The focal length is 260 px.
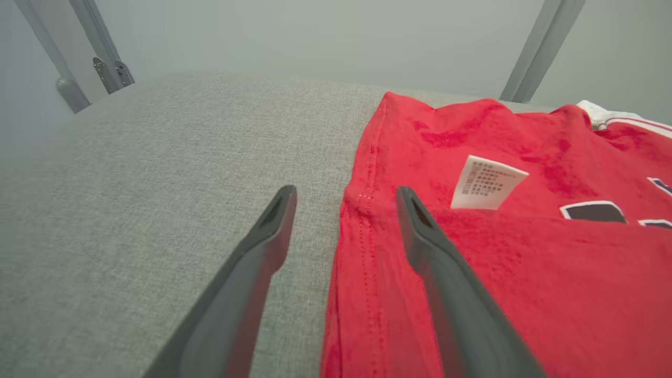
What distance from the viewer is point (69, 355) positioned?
0.327 feet

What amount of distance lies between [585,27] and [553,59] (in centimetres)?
7.1

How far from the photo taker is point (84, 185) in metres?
0.170

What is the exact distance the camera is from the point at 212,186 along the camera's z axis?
169mm

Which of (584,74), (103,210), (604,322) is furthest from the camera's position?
(584,74)

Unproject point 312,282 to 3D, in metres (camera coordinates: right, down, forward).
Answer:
(-0.012, 0.051, 0.126)

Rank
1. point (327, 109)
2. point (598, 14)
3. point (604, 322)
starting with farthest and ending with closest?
1. point (598, 14)
2. point (327, 109)
3. point (604, 322)

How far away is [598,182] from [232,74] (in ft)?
1.229

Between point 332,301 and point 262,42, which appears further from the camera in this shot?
point 262,42

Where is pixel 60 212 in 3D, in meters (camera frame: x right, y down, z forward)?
(-0.177, 0.022, 0.152)

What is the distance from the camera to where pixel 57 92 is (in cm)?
54.1

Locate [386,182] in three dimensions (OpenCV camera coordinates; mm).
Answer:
(31, 2, 164)

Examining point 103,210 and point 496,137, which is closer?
point 103,210

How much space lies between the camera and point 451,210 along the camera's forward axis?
14.2 centimetres

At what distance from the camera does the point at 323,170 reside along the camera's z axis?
18.2cm

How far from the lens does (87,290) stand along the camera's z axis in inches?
4.70

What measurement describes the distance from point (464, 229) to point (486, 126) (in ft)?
0.385

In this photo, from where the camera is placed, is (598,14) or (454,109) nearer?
(454,109)

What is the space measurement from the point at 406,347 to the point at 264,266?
2.73 inches

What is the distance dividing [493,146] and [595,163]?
6.7 cm

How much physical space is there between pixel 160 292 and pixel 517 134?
265mm

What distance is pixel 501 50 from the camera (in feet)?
1.688

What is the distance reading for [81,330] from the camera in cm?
10.7
